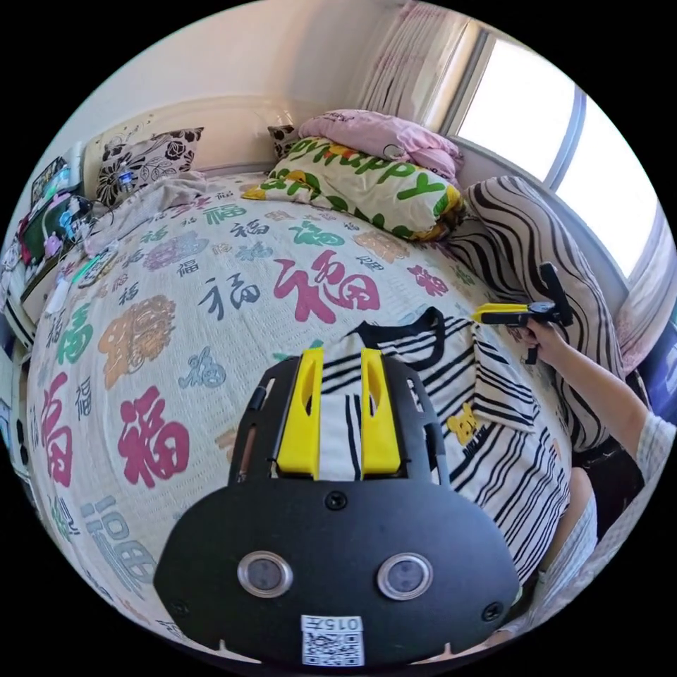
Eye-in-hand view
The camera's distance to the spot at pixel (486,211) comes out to 63.5 cm.
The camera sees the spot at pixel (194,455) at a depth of 22.2 cm.
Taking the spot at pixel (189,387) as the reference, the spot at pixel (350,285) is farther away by 24.7 cm.
